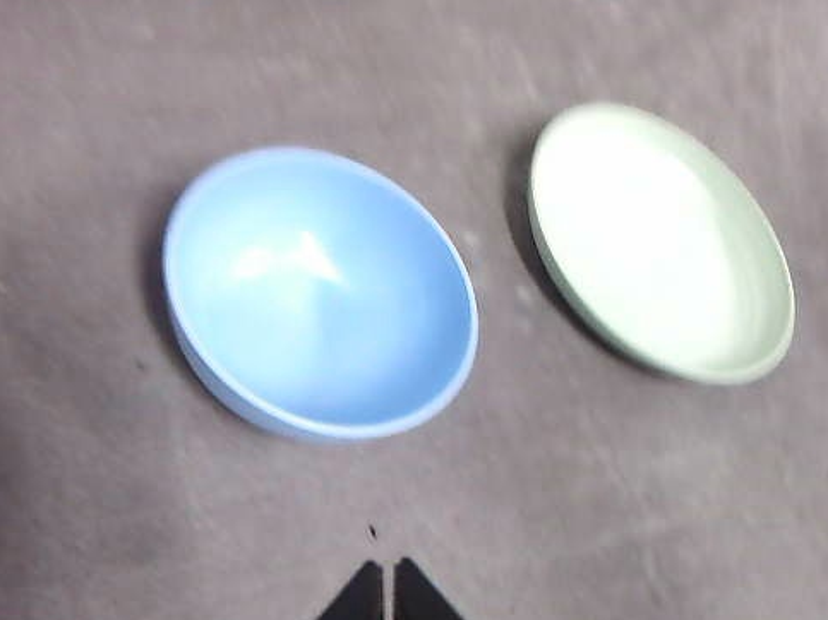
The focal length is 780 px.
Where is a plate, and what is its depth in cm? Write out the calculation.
Location: (660, 240)
Edge pixels: (542, 132), (776, 365)
Apparent span = √((776 − 542)² + (365 − 132)²) = 330 px
Physical span ≈ 20.4 cm
Depth = focal length × physical span / apparent span = 780 × 20.4 / 330 = 48.2 cm
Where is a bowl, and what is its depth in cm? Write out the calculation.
Location: (323, 295)
Edge pixels: (165, 293), (474, 293)
Apparent span = 474 − 165 = 309 px
Physical span ≈ 14.3 cm
Depth = focal length × physical span / apparent span = 780 × 14.3 / 309 = 36.1 cm
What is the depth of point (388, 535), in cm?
35.3
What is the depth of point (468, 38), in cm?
53.2
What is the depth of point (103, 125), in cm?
38.1
